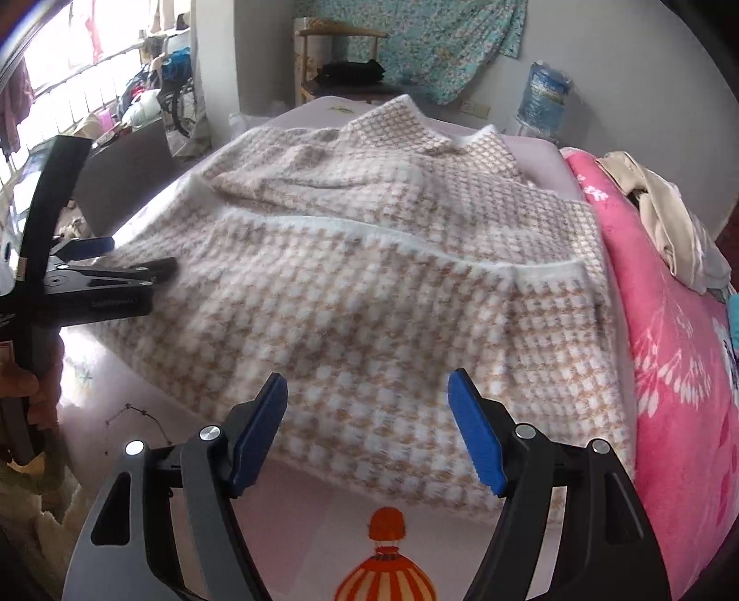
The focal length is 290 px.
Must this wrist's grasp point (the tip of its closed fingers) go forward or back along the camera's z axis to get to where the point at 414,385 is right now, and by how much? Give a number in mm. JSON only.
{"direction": "forward", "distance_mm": 23}

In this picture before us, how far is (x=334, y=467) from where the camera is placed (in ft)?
0.398

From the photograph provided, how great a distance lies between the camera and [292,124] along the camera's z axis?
16.85 inches

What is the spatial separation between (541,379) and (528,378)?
1.1cm

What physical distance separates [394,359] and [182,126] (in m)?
2.090

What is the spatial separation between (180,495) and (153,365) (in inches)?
3.23

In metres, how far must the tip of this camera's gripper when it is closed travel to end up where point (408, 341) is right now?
0.046

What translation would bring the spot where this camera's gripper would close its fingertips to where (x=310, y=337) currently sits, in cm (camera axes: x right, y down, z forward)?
(-3.1, -2.0, 2.2)

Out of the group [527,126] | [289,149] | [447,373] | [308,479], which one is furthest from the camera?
[527,126]

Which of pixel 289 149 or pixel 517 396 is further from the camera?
pixel 289 149

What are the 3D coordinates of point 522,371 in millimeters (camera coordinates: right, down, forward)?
(103, 42, 163)

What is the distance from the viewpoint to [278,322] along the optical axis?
0.511ft

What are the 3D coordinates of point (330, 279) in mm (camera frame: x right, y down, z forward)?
(-22, -17, 175)

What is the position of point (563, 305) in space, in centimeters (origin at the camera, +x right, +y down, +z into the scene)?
(14.9, -0.1, 17.7)

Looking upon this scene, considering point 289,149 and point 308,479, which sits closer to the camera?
point 308,479

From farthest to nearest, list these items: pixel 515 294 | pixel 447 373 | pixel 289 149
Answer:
1. pixel 289 149
2. pixel 515 294
3. pixel 447 373

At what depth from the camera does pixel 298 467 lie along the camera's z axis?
0.121 metres

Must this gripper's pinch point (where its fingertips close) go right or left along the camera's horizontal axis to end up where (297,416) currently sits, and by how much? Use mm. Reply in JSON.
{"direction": "left", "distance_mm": 35}

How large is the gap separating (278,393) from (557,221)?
31.4 cm

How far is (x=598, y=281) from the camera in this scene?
0.198m

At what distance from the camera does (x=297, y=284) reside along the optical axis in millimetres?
171

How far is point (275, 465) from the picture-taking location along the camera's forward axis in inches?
5.41

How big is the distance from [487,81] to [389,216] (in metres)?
1.728

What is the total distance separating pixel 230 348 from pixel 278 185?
0.515 feet

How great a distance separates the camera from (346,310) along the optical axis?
163 millimetres

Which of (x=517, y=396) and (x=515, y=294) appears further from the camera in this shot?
(x=515, y=294)

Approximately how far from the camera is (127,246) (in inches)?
7.86
